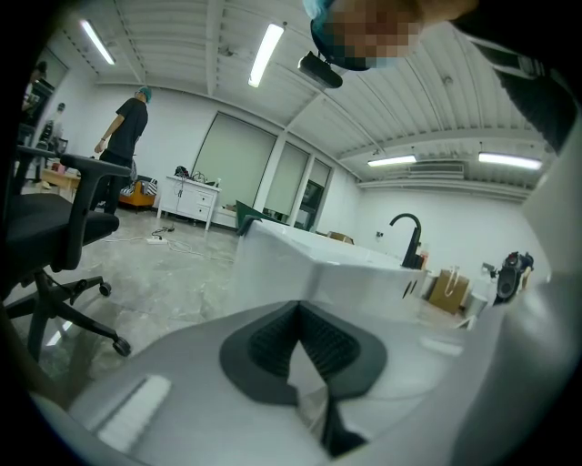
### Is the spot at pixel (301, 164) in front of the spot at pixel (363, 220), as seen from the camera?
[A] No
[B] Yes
[B]

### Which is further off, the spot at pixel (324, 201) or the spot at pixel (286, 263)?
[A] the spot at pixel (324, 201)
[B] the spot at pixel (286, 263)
[A]

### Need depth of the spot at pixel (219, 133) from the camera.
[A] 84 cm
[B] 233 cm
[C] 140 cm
[B]

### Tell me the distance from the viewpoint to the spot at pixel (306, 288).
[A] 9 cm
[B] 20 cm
[B]

